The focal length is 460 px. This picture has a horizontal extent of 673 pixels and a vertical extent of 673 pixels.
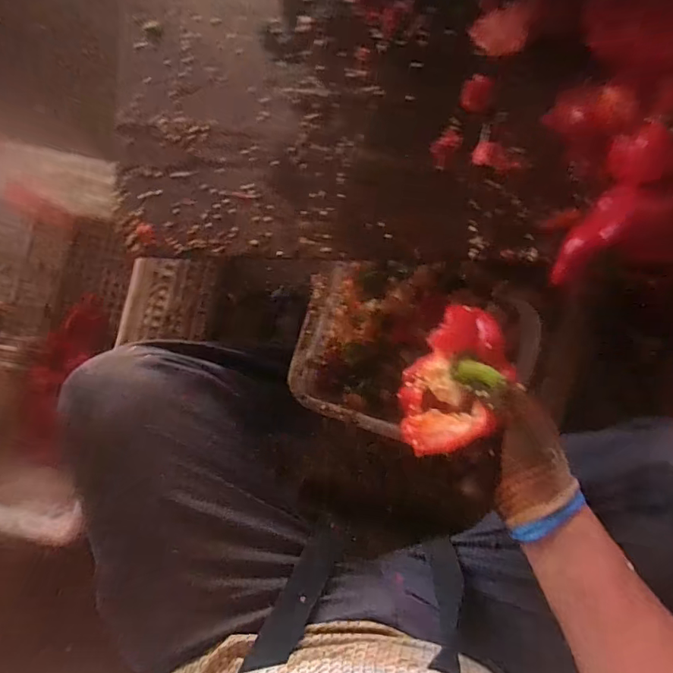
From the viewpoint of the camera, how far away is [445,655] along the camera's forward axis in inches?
12.91

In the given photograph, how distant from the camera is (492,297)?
670 mm

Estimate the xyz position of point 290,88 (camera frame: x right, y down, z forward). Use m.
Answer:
(-0.054, -0.296, 0.566)

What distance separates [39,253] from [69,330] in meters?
0.165

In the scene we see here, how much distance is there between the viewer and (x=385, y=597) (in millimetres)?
411

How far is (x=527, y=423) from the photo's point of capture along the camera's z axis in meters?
0.359

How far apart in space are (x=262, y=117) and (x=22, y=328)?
0.649m

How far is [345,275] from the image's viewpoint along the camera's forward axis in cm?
72.5

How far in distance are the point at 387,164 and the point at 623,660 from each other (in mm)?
635

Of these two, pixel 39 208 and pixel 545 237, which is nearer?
pixel 545 237

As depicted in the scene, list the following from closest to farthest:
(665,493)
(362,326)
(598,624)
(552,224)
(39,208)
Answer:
(598,624) → (665,493) → (552,224) → (362,326) → (39,208)

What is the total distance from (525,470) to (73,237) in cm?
93.3

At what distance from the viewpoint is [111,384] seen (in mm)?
454

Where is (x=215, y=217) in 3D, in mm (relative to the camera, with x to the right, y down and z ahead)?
(-143, -142, 562)

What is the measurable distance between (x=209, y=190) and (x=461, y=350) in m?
0.359

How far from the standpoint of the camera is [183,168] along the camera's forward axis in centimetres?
56.9

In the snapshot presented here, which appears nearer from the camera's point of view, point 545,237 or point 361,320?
point 545,237

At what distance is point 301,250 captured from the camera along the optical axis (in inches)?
21.92

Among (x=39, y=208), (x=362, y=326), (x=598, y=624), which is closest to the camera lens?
(x=598, y=624)

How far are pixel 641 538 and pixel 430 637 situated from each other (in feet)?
0.712

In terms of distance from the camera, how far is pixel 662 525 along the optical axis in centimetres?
40.4

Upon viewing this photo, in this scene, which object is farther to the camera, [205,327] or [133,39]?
[205,327]

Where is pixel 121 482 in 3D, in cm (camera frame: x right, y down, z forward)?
(-20.8, 14.2, 45.0)
